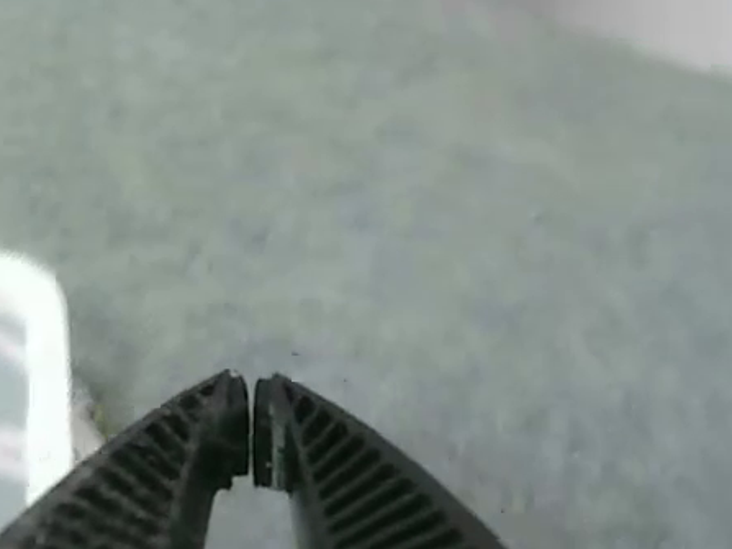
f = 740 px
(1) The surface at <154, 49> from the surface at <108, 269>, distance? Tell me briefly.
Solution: Looks like 5.0 inches.
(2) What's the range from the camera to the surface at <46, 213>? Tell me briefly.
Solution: 11.1 inches or so.
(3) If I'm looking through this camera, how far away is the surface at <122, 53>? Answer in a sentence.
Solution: It's 13.4 inches away.
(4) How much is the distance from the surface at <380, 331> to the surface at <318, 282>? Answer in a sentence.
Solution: It comes to 1.3 inches.
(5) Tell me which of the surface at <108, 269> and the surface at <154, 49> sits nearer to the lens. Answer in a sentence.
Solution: That's the surface at <108, 269>.
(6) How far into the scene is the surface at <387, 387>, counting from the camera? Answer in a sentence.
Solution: I'd estimate 11.4 inches.
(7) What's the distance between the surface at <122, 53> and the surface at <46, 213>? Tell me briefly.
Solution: approx 3.9 inches
